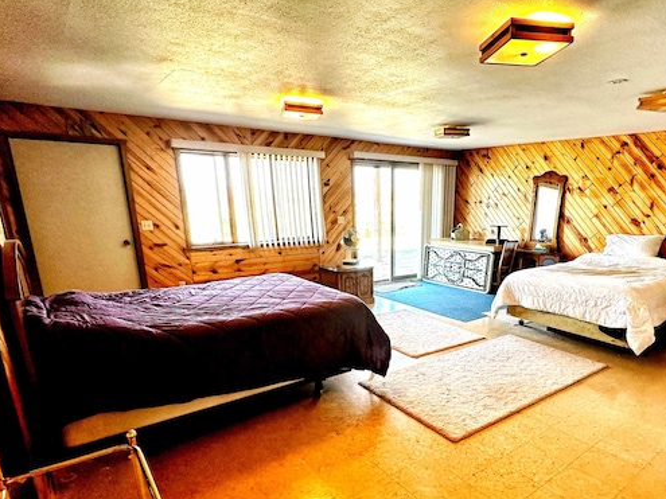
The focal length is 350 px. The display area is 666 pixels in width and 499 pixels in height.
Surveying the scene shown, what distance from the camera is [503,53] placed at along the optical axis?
1697mm

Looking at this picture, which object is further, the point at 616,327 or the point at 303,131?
the point at 303,131

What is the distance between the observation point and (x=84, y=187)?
3.55 m

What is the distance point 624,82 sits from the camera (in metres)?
2.45

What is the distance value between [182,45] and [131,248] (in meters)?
2.57

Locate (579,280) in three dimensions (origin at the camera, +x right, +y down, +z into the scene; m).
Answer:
(2.46, 0.32, 3.40)

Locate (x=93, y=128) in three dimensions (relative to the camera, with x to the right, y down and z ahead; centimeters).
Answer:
(-237, -119, 358)

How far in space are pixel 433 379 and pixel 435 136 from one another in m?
3.04

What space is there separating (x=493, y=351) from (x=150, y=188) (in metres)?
3.95

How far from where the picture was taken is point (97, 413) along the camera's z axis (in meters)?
1.86

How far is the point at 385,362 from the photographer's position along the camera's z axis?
105 inches

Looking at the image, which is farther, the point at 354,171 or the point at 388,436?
the point at 354,171

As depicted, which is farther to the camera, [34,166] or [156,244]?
[156,244]

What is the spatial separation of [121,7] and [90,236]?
2.72 meters

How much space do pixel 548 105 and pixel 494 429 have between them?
109 inches

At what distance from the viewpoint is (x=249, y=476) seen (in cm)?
187

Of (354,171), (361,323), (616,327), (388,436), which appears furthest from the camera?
(354,171)

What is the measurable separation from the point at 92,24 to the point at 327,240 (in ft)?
12.2

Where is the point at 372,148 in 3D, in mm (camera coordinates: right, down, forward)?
(610, -1543, 5452)

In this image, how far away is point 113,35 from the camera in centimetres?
183

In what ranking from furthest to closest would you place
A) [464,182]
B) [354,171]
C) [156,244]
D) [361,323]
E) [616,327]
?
1. [464,182]
2. [354,171]
3. [156,244]
4. [616,327]
5. [361,323]

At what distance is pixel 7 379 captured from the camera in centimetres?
128

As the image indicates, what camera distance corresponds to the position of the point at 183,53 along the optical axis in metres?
2.04
